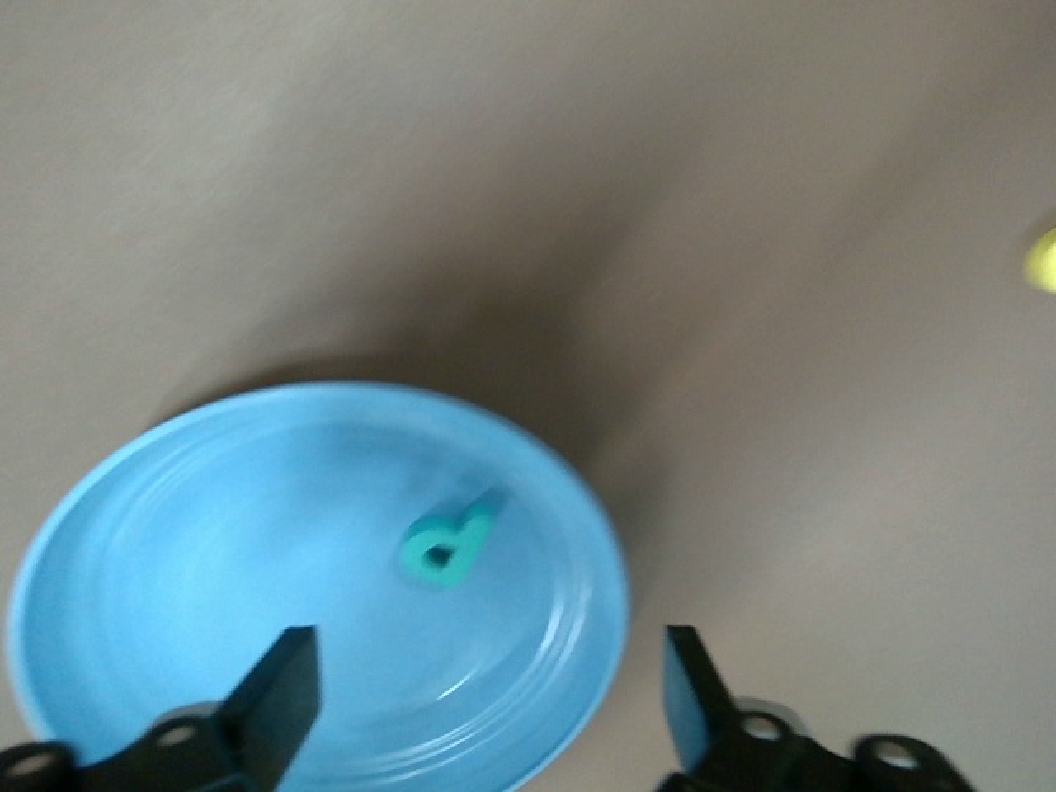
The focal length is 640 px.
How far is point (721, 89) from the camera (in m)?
0.200
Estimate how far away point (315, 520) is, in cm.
21.8
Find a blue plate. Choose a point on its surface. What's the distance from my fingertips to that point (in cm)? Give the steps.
Where the fingertips would meet: pixel (492, 644), depth ≈ 16.4 cm
Blue plate: pixel (132, 545), depth ≈ 20.4 cm
Ahead = object depth - fingertip depth = 20.4 - 16.4 = 4.0 cm
Right of the fingertips ≈ -11.8 cm
Down from the fingertips ≈ -1.6 cm
Distance = √(ahead² + right² + down²) = √(4.0² + (-11.8)² + (-1.6)²) = 12.6 cm
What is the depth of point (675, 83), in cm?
19.6
